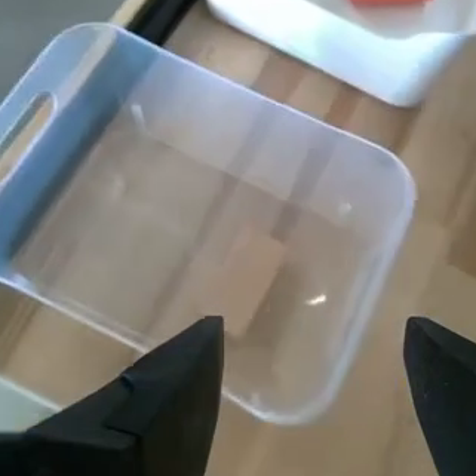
left or right from the gripper to the tan block at pixel (x=245, y=276) - Left.
gripper approach distance the tan block at pixel (x=245, y=276) - 161 millimeters.
